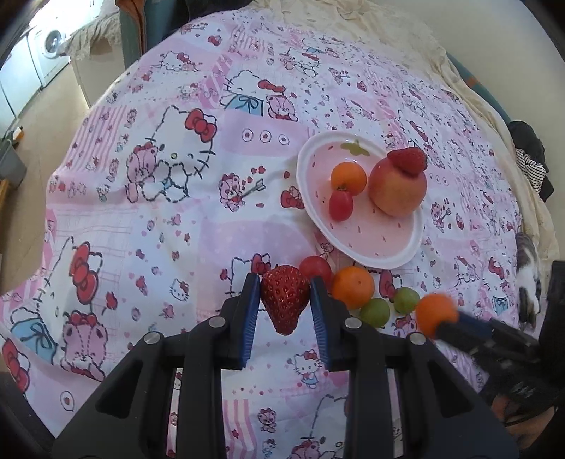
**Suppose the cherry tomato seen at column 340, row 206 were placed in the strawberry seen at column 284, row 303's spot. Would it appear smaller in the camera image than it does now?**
no

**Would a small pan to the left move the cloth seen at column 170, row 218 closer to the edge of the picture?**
no

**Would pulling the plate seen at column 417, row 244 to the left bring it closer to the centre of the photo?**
yes

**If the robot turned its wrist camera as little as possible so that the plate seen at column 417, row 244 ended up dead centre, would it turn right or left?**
right

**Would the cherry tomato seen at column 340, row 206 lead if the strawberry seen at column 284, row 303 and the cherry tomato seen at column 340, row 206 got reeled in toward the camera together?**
no

